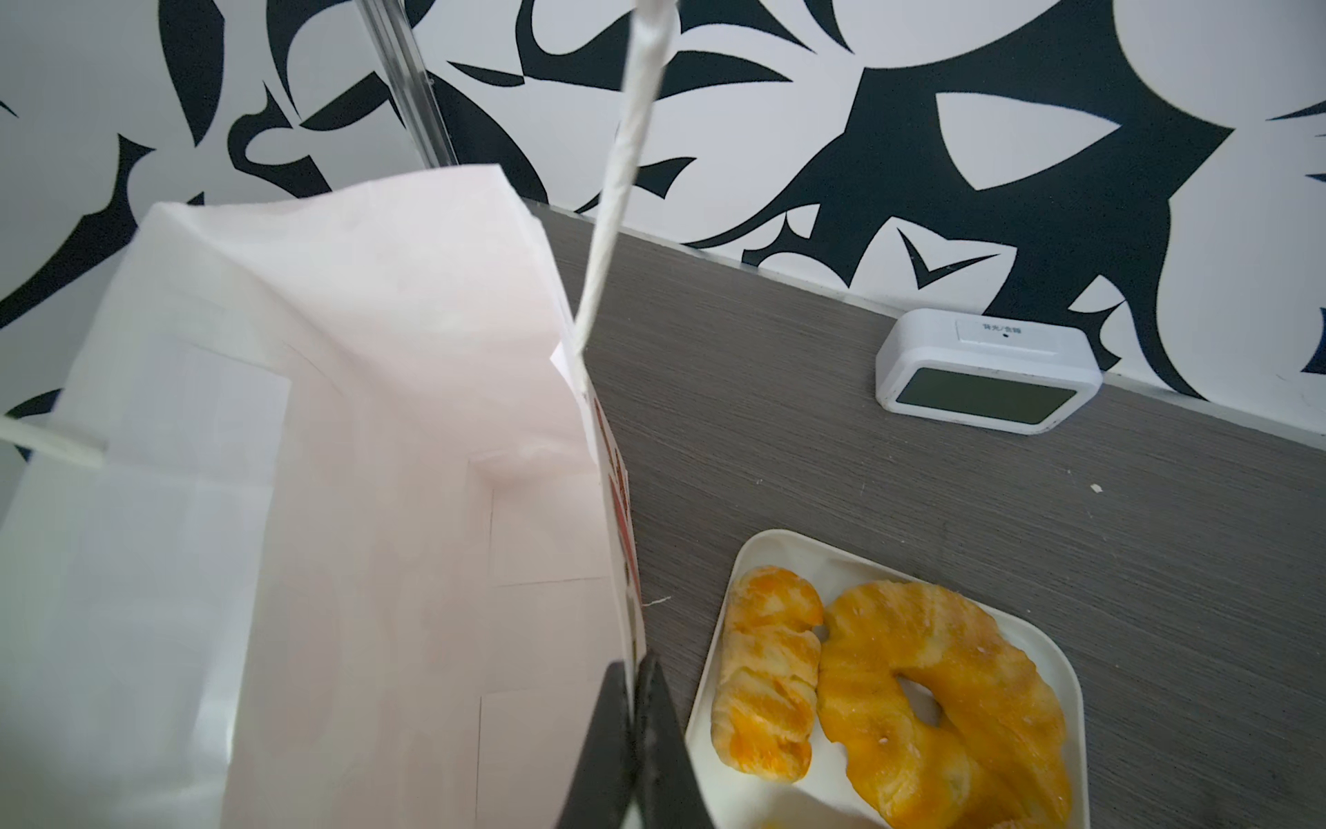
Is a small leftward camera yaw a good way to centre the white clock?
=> no
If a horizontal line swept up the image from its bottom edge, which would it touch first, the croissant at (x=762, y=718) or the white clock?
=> the croissant
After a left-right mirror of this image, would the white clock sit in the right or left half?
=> left
